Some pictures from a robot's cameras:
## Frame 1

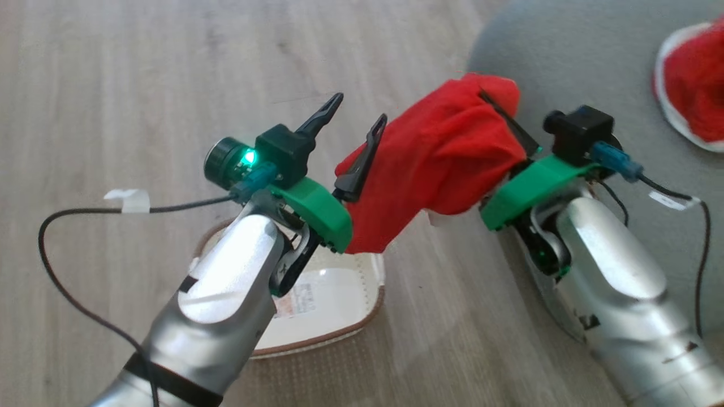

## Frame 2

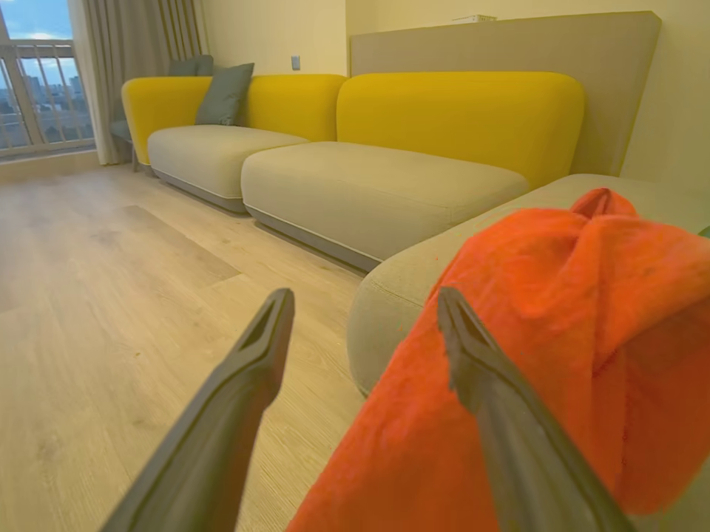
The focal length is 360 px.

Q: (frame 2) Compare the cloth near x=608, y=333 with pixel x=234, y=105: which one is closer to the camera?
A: The cloth near x=608, y=333.
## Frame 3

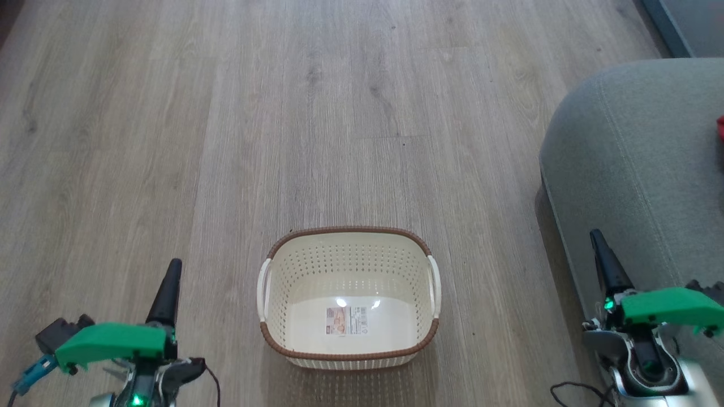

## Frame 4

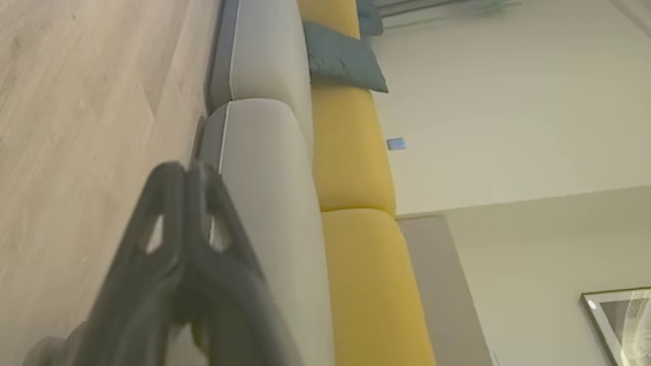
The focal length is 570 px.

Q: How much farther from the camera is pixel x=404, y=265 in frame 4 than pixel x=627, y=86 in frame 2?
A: 1.03 metres.
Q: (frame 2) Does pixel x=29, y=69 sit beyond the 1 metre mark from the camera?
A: Yes.
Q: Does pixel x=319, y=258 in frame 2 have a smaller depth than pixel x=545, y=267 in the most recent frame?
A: Yes.
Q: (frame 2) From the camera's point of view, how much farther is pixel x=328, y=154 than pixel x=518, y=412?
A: 1.45 metres.
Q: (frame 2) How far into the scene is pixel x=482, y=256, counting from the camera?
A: 0.15 metres.
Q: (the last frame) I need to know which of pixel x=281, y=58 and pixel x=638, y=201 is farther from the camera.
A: Pixel x=638, y=201.
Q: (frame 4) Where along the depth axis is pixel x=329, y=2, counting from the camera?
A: 3.18 metres.
